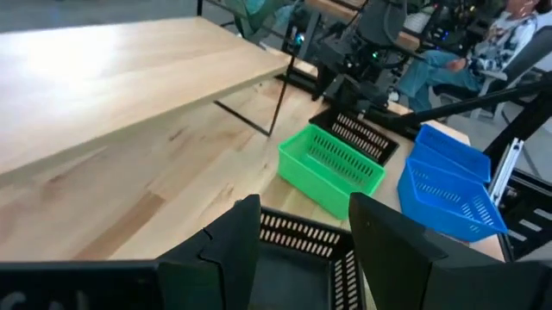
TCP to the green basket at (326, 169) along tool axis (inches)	14.6
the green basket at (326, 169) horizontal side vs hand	right
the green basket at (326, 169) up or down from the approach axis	down
